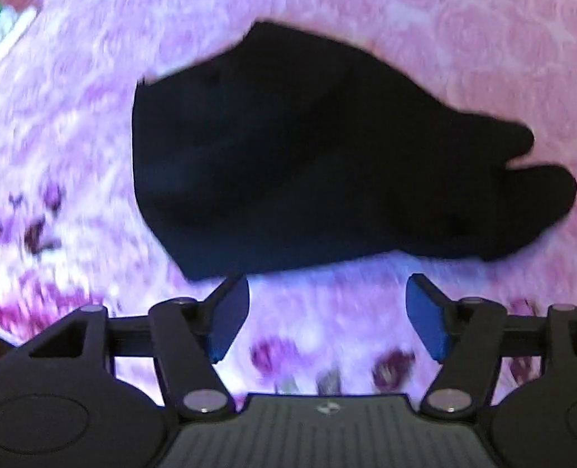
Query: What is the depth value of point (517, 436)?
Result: 2.0 inches
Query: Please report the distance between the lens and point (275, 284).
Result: 19.1 inches
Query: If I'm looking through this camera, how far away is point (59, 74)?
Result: 25.8 inches
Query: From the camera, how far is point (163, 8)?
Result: 27.1 inches
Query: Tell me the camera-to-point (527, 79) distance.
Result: 22.4 inches
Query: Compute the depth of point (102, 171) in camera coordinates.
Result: 22.5 inches
